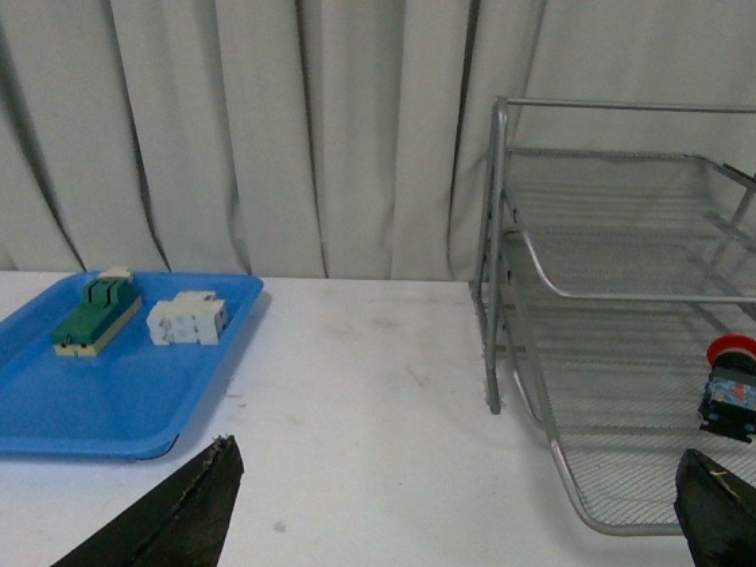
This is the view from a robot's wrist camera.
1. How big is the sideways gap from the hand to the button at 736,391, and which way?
Right: 215 mm.
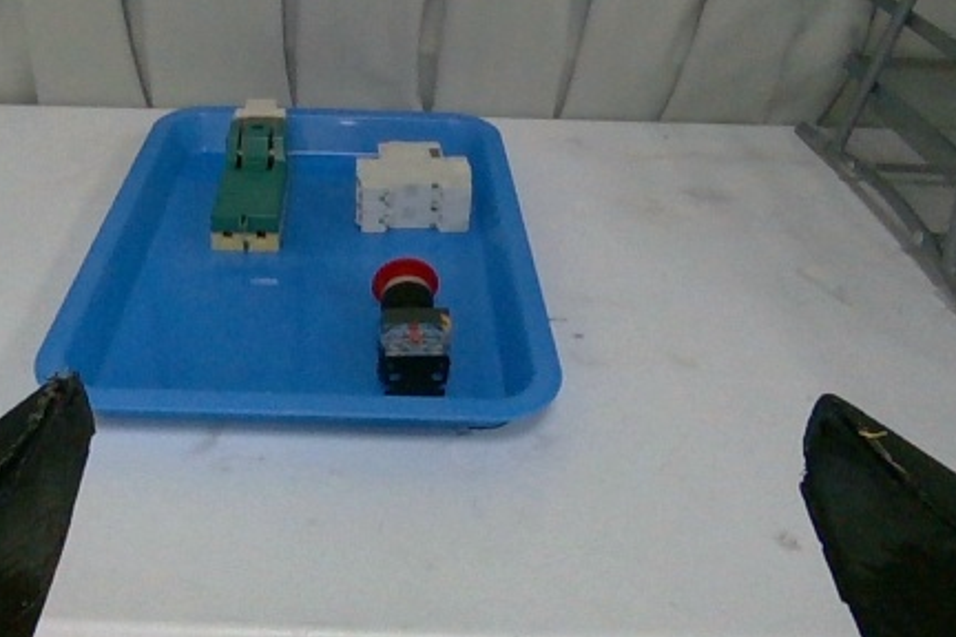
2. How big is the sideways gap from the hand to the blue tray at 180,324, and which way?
Left: 109 mm.
